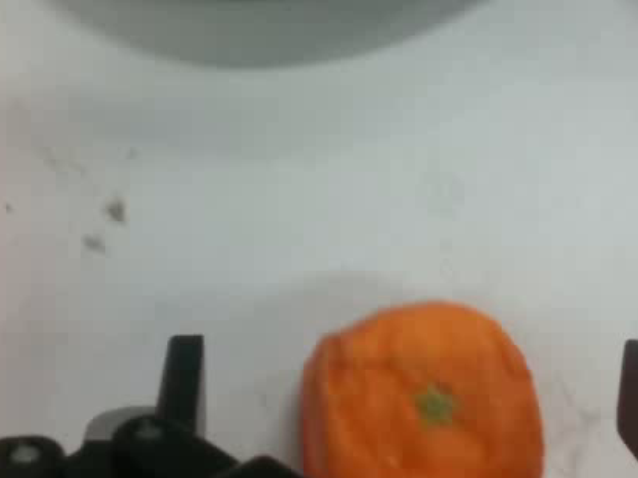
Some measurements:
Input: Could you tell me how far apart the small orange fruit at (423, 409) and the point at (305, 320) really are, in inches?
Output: 2.1in
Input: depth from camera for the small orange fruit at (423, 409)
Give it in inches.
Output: 8.3in
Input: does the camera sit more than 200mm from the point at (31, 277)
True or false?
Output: True
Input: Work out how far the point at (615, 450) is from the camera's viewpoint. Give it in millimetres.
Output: 241mm
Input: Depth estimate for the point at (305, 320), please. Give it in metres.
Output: 0.256m
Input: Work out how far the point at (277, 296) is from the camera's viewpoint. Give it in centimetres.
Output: 25.9cm
